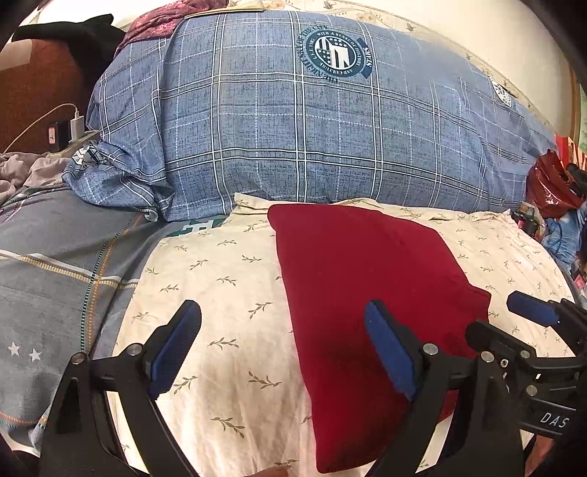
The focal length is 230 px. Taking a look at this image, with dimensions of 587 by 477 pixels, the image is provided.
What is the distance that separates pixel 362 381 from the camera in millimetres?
114

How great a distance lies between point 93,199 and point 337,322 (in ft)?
1.232

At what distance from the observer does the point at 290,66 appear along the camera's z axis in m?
0.328

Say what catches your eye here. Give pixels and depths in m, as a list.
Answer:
- folded red garment (371, 278): 0.168 m
- cream leaf-print pillow (219, 293): 0.228 m

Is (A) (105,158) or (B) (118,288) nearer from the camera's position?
(B) (118,288)

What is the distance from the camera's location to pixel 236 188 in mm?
393

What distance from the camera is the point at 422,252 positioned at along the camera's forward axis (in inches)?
7.58

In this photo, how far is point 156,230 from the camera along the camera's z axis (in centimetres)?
35.8

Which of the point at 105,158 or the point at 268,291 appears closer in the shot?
the point at 268,291

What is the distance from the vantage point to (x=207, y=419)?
4.81 inches

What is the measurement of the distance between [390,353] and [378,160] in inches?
15.19

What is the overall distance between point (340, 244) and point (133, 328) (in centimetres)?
23.0

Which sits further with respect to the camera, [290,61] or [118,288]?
[290,61]

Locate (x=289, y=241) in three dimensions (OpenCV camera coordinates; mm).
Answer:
(7, 1, 215)

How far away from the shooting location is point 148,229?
0.338m

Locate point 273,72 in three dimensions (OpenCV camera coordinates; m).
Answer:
(-0.017, -0.308, 0.330)

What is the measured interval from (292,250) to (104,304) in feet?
0.785

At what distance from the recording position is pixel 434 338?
0.121m
